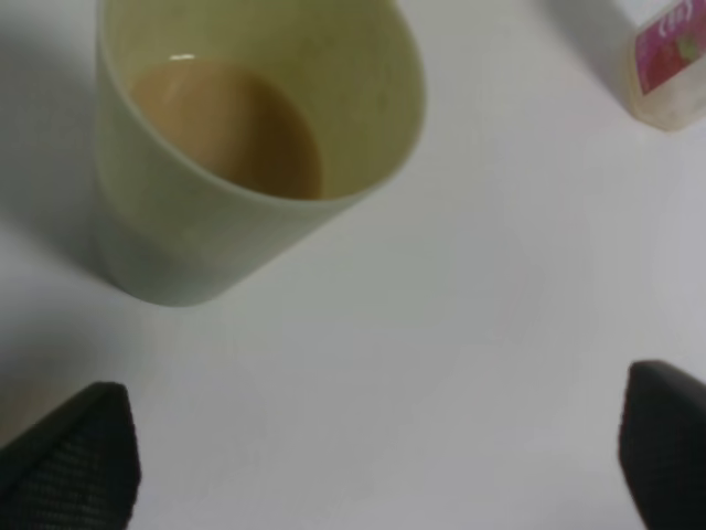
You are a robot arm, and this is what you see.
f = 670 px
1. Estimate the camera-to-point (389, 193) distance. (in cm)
30.6 centimetres
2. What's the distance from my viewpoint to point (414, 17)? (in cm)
36.3 centimetres
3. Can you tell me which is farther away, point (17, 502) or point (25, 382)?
point (25, 382)
